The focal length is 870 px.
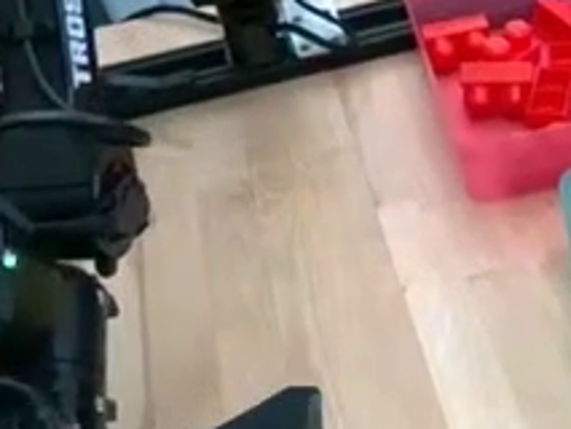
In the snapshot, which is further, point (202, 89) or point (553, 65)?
point (202, 89)

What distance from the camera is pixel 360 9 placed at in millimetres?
899

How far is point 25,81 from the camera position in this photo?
0.494 m

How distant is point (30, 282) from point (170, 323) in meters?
0.253

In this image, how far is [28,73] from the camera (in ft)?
1.620

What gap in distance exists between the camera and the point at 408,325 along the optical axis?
61.0 cm

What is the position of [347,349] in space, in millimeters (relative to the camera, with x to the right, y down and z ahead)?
(44, 95, 608)

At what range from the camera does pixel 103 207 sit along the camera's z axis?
475mm

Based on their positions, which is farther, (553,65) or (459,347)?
(553,65)

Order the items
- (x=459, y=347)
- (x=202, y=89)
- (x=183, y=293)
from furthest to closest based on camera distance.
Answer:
1. (x=202, y=89)
2. (x=183, y=293)
3. (x=459, y=347)

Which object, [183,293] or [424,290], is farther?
[183,293]

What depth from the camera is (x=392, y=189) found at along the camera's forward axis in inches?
28.26

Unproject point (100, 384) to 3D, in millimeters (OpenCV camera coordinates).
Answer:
(-91, 87, 460)

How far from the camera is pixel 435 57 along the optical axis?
2.600 feet

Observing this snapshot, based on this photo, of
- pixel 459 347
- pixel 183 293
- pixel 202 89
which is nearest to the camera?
pixel 459 347

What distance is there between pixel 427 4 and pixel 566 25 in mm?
134

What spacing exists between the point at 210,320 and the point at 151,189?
17.4 centimetres

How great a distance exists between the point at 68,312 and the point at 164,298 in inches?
9.26

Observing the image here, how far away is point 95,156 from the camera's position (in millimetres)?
479

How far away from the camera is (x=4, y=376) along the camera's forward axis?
0.430 meters

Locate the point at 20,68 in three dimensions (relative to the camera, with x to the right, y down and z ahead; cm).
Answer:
(-13.6, -7.6, 49.6)

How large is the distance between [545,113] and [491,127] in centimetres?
5.1

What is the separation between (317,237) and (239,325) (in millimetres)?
98
